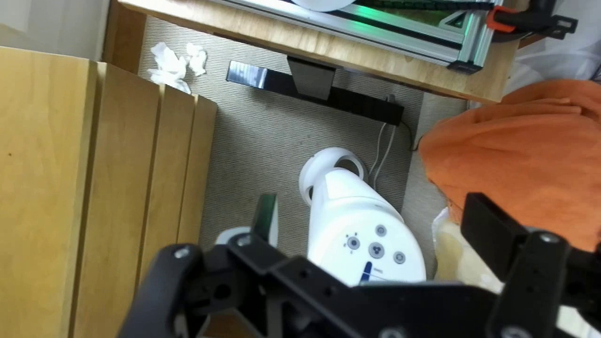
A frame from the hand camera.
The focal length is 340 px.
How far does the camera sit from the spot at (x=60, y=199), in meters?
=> 0.533 m, roughly.
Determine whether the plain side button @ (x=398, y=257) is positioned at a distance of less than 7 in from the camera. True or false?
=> false
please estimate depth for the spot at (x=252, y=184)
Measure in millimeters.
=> 1303 mm from the camera.
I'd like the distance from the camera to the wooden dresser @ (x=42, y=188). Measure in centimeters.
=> Its depth is about 53.2 cm.
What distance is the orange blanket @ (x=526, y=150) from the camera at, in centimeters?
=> It's 57.5 cm away.
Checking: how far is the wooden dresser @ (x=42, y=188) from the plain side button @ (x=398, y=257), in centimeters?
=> About 53.4 cm.
